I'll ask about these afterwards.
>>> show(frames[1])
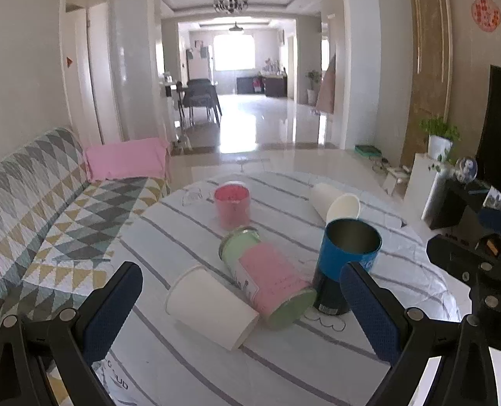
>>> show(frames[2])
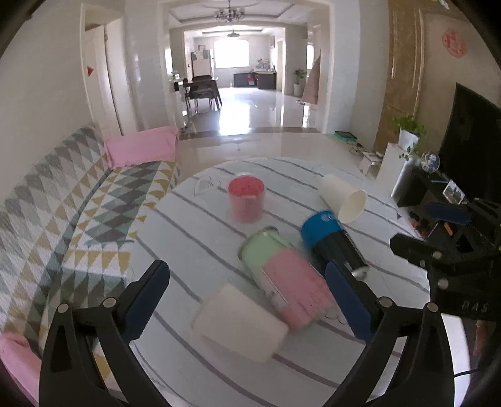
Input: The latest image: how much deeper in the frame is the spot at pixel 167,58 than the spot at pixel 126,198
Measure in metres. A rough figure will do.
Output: about 0.8 m
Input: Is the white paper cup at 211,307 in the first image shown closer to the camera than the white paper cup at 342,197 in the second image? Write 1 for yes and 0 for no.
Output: 1
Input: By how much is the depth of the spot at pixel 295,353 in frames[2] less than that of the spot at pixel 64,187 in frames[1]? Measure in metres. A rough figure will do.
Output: 0.9 m
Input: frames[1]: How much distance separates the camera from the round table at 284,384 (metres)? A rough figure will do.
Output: about 0.2 m
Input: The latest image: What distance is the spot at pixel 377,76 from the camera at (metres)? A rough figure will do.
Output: about 1.6 m
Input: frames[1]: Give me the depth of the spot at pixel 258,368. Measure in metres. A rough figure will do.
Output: about 0.2 m
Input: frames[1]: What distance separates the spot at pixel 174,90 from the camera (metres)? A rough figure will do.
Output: about 2.7 m
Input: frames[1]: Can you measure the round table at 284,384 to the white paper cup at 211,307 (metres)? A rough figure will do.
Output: about 0.1 m
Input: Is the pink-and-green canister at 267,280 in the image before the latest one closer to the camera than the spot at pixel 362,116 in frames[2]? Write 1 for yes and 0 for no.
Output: 1
